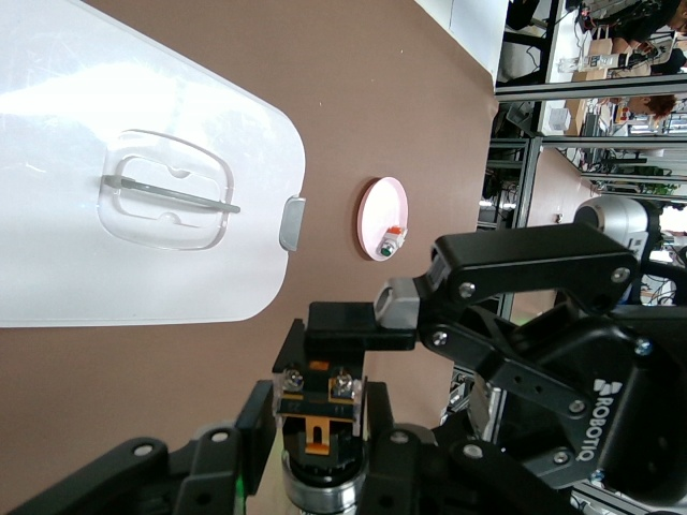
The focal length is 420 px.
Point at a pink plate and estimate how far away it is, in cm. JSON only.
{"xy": [382, 211], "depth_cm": 90.3}
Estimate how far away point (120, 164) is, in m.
0.33
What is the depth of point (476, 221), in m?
1.40
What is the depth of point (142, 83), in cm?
32.9
